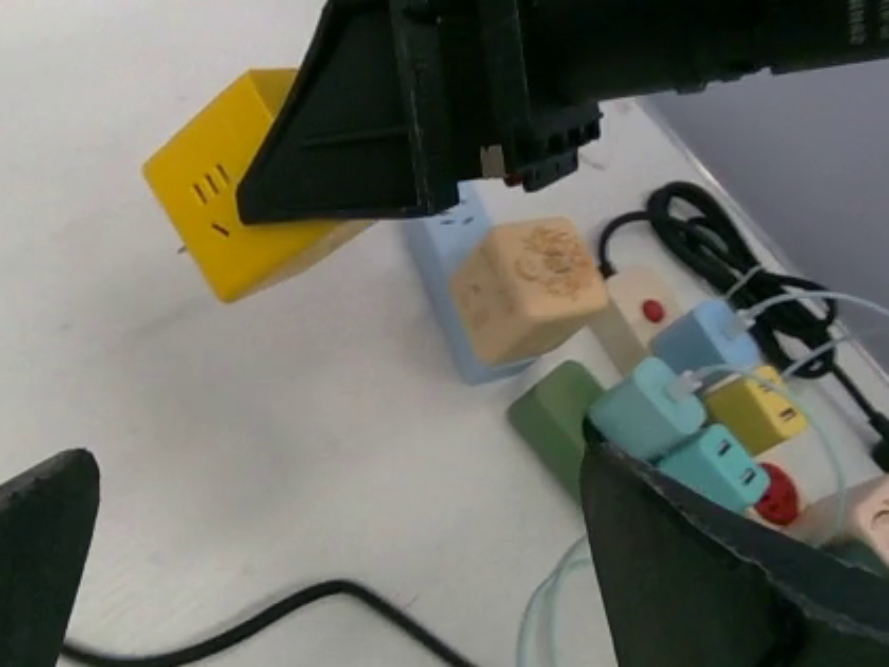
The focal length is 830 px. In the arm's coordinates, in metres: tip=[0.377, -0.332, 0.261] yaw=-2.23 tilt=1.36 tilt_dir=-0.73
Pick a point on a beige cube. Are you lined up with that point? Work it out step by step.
Beige cube: pixel (530, 284)
Going straight down, the gripper lands at: (180, 644)
Offset right in the image: about 0.142 m
Offset up in the image: about 0.160 m
Image right, in the arm's axes = (cos(yaw), sin(yaw)) = (cos(-2.23), sin(-2.23)) = (-0.612, -0.790)
Image up, in the arm's axes = (-sin(yaw), cos(yaw)) = (0.790, -0.612)
Move = offset right * image right + offset up * image up = 0.142 * (-0.612, -0.790) + 0.160 * (0.790, -0.612) = (0.039, -0.210) m
Goal = tip + move = (0.377, -0.332) + (0.039, -0.210) = (0.416, -0.542) m
Length of the move = sqrt(0.039^2 + (-0.210)^2) = 0.214 m
Lined up (within 0.02 m)? 0.214 >= 0.02, so no
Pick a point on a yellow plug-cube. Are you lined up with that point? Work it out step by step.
Yellow plug-cube: pixel (195, 172)
Going straight down, the gripper lands at: (180, 644)
Offset right in the image: about -0.027 m
Offset up in the image: about 0.130 m
Image right, in the arm's axes = (cos(yaw), sin(yaw)) = (cos(-2.23), sin(-2.23)) = (-0.612, -0.790)
Image up, in the arm's axes = (-sin(yaw), cos(yaw)) = (0.790, -0.612)
Move = offset right * image right + offset up * image up = -0.027 * (-0.612, -0.790) + 0.130 * (0.790, -0.612) = (0.119, -0.058) m
Goal = tip + move = (0.377, -0.332) + (0.119, -0.058) = (0.496, -0.390) m
Length of the move = sqrt(0.119^2 + (-0.058)^2) = 0.132 m
Lined up (within 0.02 m)? 0.132 >= 0.02, so no
